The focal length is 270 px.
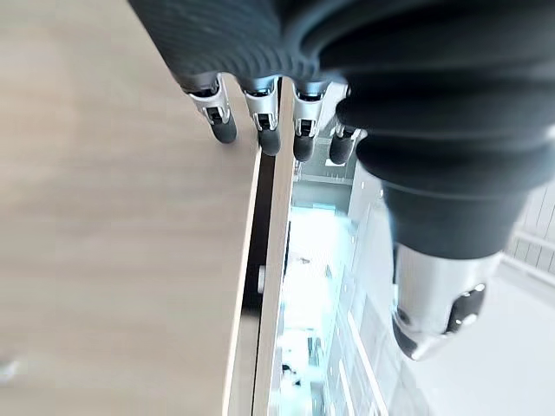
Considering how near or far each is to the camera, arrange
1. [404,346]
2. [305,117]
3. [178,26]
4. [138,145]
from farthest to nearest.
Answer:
[138,145]
[305,117]
[404,346]
[178,26]

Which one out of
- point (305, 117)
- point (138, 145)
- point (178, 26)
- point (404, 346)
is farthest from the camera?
point (138, 145)

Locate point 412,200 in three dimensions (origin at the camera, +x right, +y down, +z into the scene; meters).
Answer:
(0.030, -0.005, 0.063)

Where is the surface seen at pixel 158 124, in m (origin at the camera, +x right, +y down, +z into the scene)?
(-0.081, -0.064, 0.174)

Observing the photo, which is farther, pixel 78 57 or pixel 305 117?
pixel 78 57

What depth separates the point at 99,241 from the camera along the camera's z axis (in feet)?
0.552

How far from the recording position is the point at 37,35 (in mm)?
178

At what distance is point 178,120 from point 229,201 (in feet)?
0.206

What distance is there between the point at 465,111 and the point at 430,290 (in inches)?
1.89

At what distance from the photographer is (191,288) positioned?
167 mm

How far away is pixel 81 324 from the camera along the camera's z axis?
6.47 inches

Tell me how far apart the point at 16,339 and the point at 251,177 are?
0.174 meters

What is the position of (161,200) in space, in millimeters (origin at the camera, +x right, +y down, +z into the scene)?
(-77, -14, 171)

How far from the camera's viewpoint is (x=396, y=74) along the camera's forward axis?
5.1 cm

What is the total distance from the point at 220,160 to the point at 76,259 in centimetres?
10.8

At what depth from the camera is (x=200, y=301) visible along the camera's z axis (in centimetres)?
16.7

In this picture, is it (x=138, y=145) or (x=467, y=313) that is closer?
(x=467, y=313)

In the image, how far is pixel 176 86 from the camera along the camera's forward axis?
0.578 feet

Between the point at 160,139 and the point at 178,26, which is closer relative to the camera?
the point at 178,26

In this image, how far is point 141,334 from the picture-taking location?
16.5 centimetres

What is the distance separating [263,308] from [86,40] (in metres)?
0.276

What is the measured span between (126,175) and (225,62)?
0.127 meters

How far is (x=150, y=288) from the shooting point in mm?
167
